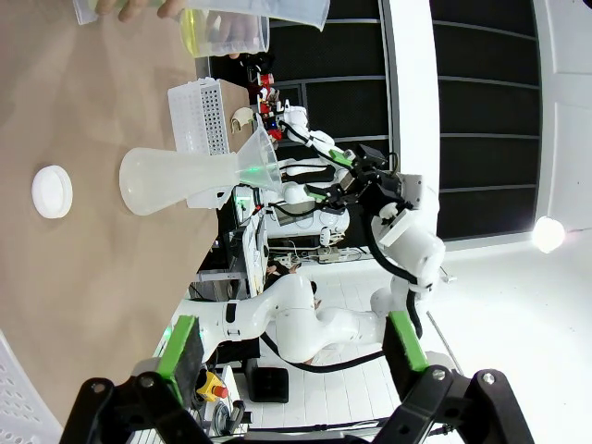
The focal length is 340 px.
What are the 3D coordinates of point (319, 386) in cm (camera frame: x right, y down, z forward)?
(24.2, 152.2, 297.8)

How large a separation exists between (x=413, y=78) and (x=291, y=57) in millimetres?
1657

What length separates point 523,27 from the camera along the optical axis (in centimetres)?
368.1

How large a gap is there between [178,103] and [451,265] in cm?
471.5

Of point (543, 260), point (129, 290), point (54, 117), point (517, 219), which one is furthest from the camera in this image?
point (517, 219)

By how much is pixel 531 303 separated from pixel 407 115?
2.97 meters

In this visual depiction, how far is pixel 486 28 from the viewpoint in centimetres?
370.9

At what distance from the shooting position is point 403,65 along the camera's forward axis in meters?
3.86

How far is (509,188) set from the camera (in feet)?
15.26

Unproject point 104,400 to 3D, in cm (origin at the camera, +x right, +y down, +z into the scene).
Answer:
(-5.8, 5.3, 8.1)

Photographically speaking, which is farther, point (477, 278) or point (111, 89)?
point (477, 278)

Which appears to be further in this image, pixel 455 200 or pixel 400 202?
pixel 455 200

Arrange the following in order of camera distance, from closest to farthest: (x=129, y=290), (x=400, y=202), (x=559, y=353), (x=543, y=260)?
(x=129, y=290) < (x=400, y=202) < (x=559, y=353) < (x=543, y=260)

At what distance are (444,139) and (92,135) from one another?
4.77m

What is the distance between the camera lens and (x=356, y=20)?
3.94 meters

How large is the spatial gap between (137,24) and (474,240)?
17.876ft

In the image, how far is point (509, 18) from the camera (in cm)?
364.1

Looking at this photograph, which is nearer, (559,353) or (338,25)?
(559,353)

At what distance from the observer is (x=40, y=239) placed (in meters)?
0.26

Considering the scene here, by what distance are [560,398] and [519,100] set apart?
424.8cm

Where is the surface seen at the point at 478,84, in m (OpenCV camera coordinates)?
(2.675, -2.084, 4.037)

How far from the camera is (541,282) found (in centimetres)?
376.1

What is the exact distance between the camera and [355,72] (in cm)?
422.0
